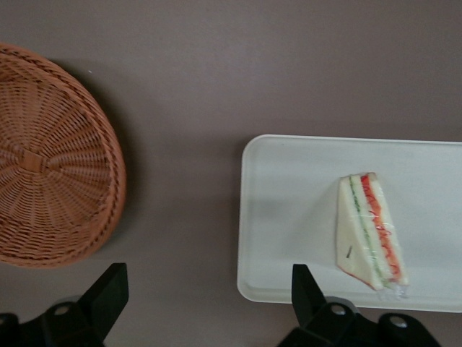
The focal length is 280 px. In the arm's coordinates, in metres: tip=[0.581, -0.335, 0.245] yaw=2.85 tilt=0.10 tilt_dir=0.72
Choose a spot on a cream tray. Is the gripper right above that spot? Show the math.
Cream tray: pixel (289, 202)
Spot straight below the gripper: (232, 171)
Error right in the image ≈ 0.082 m
Error up in the image ≈ -0.046 m
Image right, in the arm's axes = (cos(yaw), sin(yaw)) = (cos(2.85), sin(2.85)) = (-0.958, 0.287)
Image up, in the arm's axes = (-sin(yaw), cos(yaw)) = (-0.287, -0.958)
Move = error right × image right + error up × image up = 0.082 × (-0.958, 0.287) + (-0.046) × (-0.287, -0.958) = (-0.065, 0.068) m
Target = tip + move = (0.581, -0.335) + (-0.065, 0.068) = (0.516, -0.267) m
Distance to move = √((-0.065)² + 0.068²) = 0.094 m
Lined up (within 0.02 m)? 0.094 ≥ 0.02, so no
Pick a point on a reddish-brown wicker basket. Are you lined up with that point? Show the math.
Reddish-brown wicker basket: pixel (50, 195)
Spot straight below the gripper: (232, 171)
Error right in the image ≈ -0.267 m
Error up in the image ≈ -0.033 m
Image right, in the arm's axes = (cos(yaw), sin(yaw)) = (cos(2.85), sin(2.85)) = (-0.958, 0.287)
Image up, in the arm's axes = (-sin(yaw), cos(yaw)) = (-0.287, -0.958)
Move = error right × image right + error up × image up = -0.267 × (-0.958, 0.287) + (-0.033) × (-0.287, -0.958) = (0.265, -0.045) m
Target = tip + move = (0.581, -0.335) + (0.265, -0.045) = (0.846, -0.380) m
Distance to move = √(0.265² + (-0.045)²) = 0.269 m
Lined up (within 0.02 m)? 0.269 ≥ 0.02, so no
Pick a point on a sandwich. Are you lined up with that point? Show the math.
Sandwich: pixel (369, 232)
Spot straight below the gripper: (232, 171)
Error right in the image ≈ 0.171 m
Error up in the image ≈ -0.062 m
Image right, in the arm's axes = (cos(yaw), sin(yaw)) = (cos(2.85), sin(2.85)) = (-0.958, 0.287)
Image up, in the arm's axes = (-sin(yaw), cos(yaw)) = (-0.287, -0.958)
Move = error right × image right + error up × image up = 0.171 × (-0.958, 0.287) + (-0.062) × (-0.287, -0.958) = (-0.146, 0.108) m
Target = tip + move = (0.581, -0.335) + (-0.146, 0.108) = (0.435, -0.227) m
Distance to move = √((-0.146)² + 0.108²) = 0.182 m
Lined up (within 0.02 m)? 0.182 ≥ 0.02, so no
